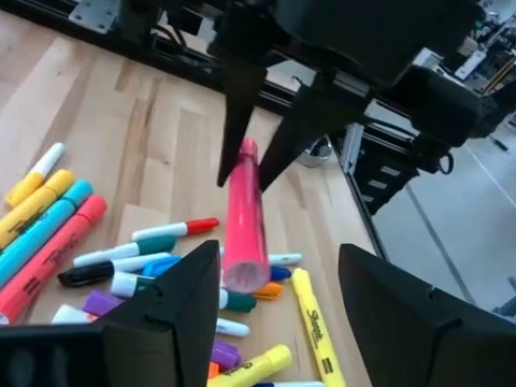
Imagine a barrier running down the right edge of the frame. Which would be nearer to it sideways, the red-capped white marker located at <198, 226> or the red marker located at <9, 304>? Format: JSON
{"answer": "the red-capped white marker"}

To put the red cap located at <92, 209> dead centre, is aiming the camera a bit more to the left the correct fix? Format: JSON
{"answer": "yes"}

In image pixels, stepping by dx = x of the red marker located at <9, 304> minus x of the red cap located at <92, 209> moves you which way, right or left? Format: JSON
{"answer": "left"}

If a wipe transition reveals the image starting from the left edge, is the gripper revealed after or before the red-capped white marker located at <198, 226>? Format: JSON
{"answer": "after"}

